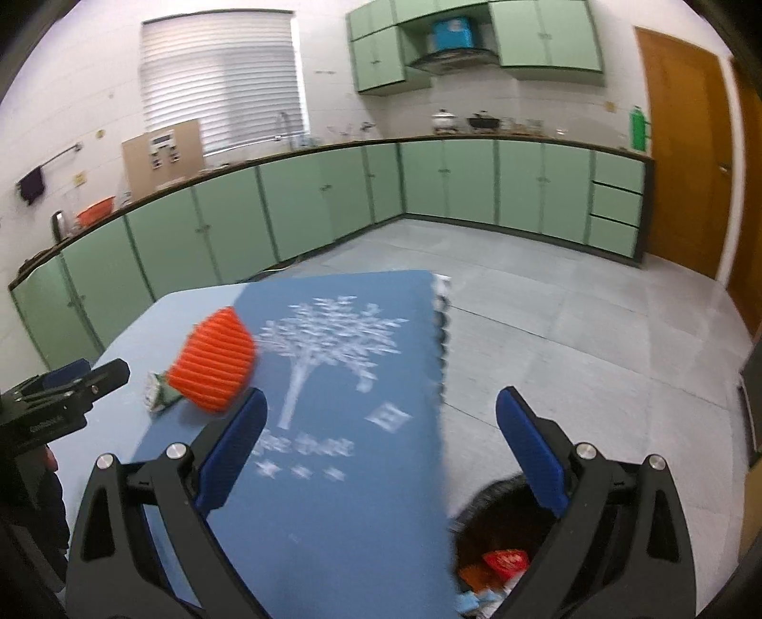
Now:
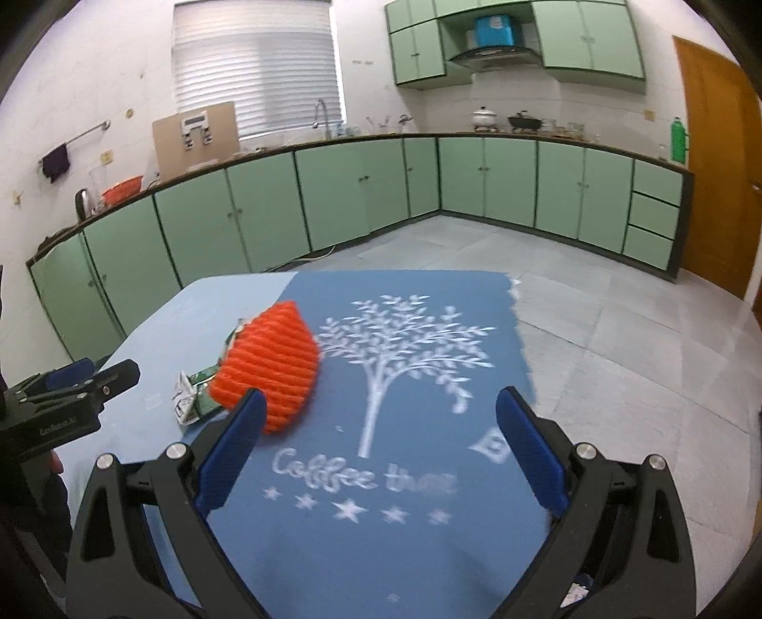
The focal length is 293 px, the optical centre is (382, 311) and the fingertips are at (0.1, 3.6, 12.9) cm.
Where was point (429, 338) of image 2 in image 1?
[349, 332]
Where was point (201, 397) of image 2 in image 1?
[165, 390]
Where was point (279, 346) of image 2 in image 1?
[220, 343]
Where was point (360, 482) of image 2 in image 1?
[279, 447]
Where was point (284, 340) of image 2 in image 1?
[224, 338]
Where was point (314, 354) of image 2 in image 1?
[250, 348]
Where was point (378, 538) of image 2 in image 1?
[288, 491]
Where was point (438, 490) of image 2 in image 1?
[337, 453]
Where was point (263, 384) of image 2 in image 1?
[207, 372]
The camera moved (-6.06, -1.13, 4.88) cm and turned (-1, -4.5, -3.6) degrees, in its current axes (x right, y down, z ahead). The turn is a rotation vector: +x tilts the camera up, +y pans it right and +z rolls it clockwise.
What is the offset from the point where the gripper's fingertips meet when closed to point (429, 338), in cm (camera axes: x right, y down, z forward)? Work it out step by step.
Match in image 1: (349, 332)
Lens distortion: small
Corrected for the turn = (349, 332) rotated by (1, 4.5, 3.6) degrees = (371, 325)
Disparity in x = 371 - 429 = -58 px
Pixels from centre = 371 - 382 = -11 px
Depth = (focal length * move right - pixels from centre * move ahead) / disparity = (293 * (-6.06) - (-11) * 4.88) / (-58) = (-1775.58 - (-53.68)) / (-58) = -1721.9 / (-58) = 29.7 cm
Right of the camera = (x - centre x) * depth / focal length = (429 - 382) * 29.7 / 293 = 4.8 cm
Down from the camera = (y - centre y) * depth / focal length = (338 - 311) * 29.7 / 293 = 2.7 cm
From the fingertips = (right, down, depth) - fingertips = (4.8, 2.7, 29.7) - (0.1, 3.6, 12.9) = (4.7, -0.9, 16.8) cm
Would closing now pinch that exact spot? no
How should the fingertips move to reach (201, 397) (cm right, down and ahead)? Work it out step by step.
Match in image 1: (165, 390)
Lens distortion: too large to triangulate
Estimated depth: about 22.2 cm
Right of the camera: about -16.6 cm
Down from the camera: about 7.9 cm
From the fingertips = (right, down, depth) - fingertips = (-16.6, 7.9, 22.2) - (0.1, 3.6, 12.9) = (-16.7, 4.3, 9.3) cm
Would closing now pinch that exact spot? no
